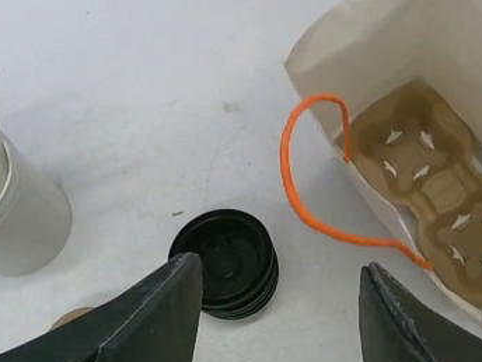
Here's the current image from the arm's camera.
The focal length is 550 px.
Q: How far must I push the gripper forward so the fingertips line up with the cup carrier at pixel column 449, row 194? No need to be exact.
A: Approx. 23cm.
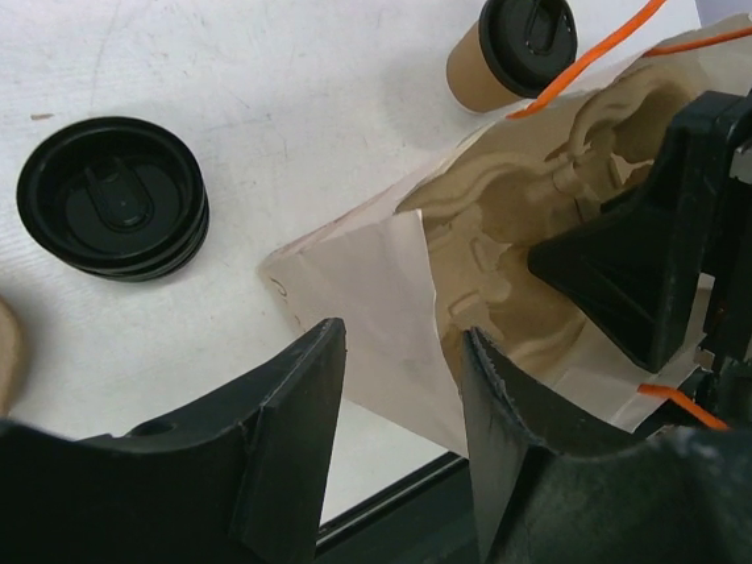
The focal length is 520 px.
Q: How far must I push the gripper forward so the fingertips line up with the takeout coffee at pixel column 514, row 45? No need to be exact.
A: Approx. 29cm.
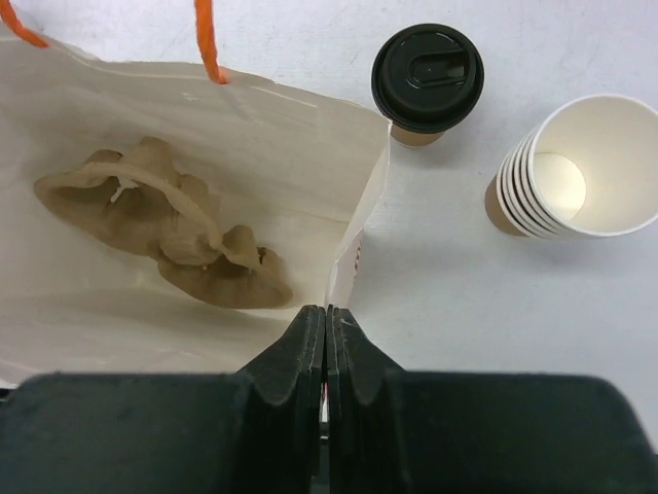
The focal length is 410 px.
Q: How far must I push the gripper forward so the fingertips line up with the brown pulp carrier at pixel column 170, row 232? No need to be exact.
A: Approx. 12cm.
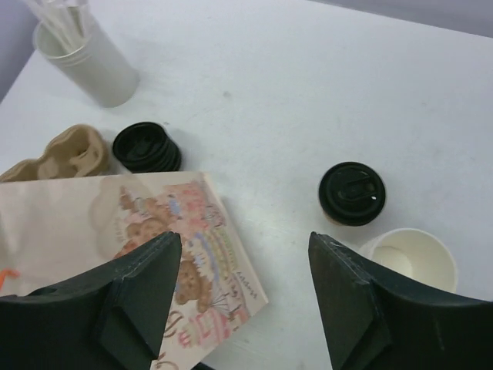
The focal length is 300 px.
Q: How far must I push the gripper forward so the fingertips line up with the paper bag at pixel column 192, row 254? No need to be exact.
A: Approx. 9cm.
